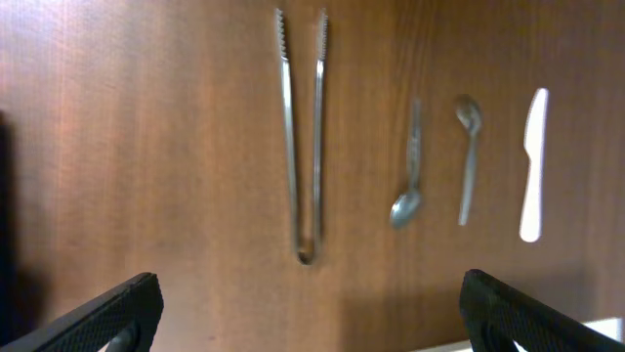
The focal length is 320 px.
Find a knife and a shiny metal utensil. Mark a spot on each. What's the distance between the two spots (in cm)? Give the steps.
Knife: at (530, 226), depth ≈ 35.9 cm
Shiny metal utensil: at (467, 109), depth ≈ 33.2 cm
Gap in the image plane ≈ 15.4 cm
Depth gap = 35.9 - 33.2 = 2.7 cm
Distance = √(gap in the image plane² + depth gap²) = √(15.4² + 2.7²) = 15.6 cm
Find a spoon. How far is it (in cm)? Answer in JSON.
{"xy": [408, 200], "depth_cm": 30.9}
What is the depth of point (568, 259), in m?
0.379
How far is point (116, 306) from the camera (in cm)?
7.4
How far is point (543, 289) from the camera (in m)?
0.371
